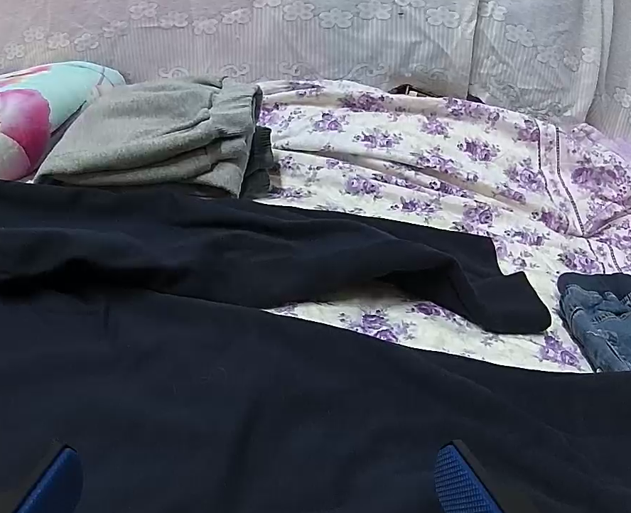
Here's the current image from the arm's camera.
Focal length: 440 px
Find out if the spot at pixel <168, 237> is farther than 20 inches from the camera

no

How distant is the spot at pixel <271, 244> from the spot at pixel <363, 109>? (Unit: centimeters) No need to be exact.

38 centimeters

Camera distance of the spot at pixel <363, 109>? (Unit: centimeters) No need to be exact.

64 centimeters

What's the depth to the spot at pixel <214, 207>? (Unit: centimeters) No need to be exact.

39 centimeters

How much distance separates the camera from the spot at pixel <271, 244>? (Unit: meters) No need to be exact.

0.35 meters

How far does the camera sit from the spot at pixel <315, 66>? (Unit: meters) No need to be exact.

0.67 meters

